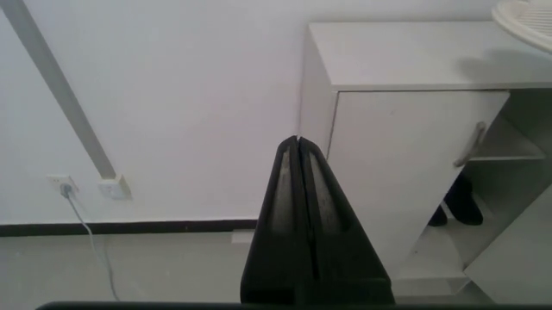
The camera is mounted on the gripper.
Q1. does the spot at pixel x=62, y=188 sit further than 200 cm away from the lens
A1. no

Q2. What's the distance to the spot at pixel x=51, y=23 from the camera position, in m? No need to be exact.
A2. About 0.51 m from the camera.

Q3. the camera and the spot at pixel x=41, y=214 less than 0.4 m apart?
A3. no

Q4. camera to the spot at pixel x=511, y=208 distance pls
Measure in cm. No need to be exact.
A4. About 61 cm.

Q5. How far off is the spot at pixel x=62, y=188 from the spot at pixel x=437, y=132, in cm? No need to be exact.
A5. Somewhere around 93 cm.

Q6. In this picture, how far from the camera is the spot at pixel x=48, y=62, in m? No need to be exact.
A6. Roughly 0.55 m.

